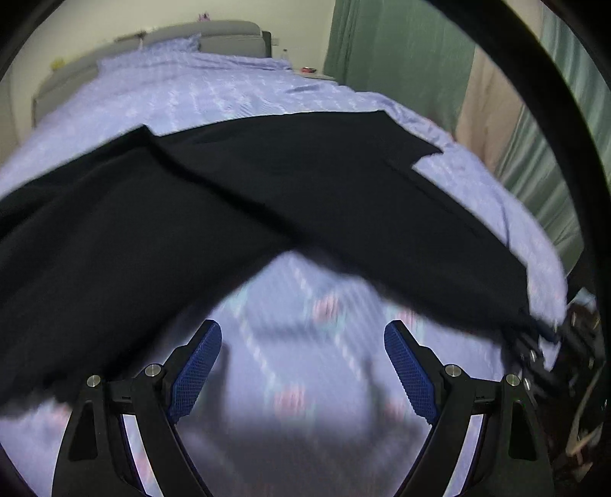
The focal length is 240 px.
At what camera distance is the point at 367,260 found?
14.8cm

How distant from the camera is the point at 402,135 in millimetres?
314

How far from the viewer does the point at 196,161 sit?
0.579 feet

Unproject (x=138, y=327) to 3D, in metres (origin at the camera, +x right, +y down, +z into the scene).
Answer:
(-0.081, 0.033, 0.091)

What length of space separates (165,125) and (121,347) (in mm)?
290

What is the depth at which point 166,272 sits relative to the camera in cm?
11.1

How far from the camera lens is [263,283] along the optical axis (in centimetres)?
13.3

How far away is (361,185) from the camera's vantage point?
0.199 meters

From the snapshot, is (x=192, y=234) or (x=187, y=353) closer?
(x=187, y=353)

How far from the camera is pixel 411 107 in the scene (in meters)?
1.120

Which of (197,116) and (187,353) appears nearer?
(187,353)

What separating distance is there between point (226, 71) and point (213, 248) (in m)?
0.887

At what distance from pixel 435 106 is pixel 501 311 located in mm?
1400

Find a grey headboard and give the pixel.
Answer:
[214, 34]

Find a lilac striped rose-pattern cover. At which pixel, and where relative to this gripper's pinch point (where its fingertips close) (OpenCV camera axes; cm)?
(228, 88), offset (-15.8, -38.9, 24.9)

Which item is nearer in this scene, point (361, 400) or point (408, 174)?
point (361, 400)

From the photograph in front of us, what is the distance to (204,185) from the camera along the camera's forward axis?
16.5 cm

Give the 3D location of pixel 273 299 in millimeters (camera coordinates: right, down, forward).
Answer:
(-17, 22, 128)

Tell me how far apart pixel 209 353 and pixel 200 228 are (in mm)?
79
